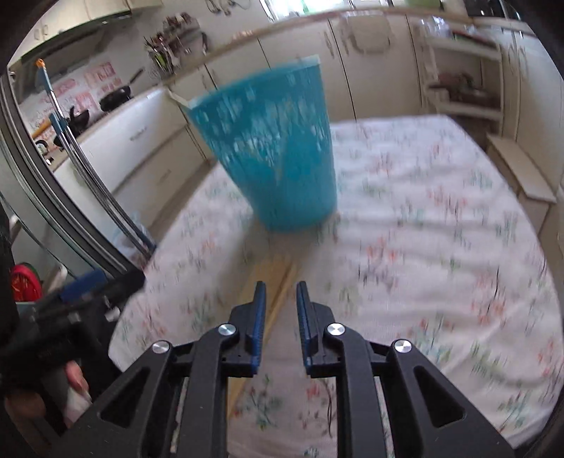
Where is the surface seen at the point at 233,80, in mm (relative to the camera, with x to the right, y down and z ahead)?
(-275, -883, 979)

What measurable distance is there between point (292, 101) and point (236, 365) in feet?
0.53

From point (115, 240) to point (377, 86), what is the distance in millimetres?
1436

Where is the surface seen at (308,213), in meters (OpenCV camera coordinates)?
(0.027, -0.023, 0.218)

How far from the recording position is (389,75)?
0.71 meters

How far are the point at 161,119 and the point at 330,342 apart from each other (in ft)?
4.86

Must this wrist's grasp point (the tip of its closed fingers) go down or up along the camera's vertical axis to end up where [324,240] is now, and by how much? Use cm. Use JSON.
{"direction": "up", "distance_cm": 3.2}

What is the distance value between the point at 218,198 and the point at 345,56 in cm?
96.1

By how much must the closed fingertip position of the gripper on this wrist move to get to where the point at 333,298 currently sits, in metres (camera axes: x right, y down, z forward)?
(0.042, 0.015, 0.040)

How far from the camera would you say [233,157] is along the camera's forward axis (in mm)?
167

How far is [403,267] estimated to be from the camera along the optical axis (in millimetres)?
164

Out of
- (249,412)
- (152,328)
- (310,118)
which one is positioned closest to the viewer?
(249,412)

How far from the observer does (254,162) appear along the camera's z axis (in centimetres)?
16.7

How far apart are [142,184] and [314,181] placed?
1.23m

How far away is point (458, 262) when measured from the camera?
14.3 centimetres

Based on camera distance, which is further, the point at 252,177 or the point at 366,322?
the point at 252,177

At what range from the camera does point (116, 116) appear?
2.556ft

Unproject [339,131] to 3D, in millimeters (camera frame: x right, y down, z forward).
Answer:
(109, -198, 365)

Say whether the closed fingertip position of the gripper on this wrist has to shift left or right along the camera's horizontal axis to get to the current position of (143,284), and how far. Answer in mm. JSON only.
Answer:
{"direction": "left", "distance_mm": 98}

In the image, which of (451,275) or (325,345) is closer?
(325,345)

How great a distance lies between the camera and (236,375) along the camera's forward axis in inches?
2.63

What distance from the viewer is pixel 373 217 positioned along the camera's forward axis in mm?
212

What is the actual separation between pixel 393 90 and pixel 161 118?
133.8cm

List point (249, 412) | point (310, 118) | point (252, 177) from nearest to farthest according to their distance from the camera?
point (249, 412), point (310, 118), point (252, 177)

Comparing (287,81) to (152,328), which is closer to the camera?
(287,81)

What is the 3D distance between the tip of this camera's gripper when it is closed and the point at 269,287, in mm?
71

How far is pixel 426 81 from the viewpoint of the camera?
0.61m
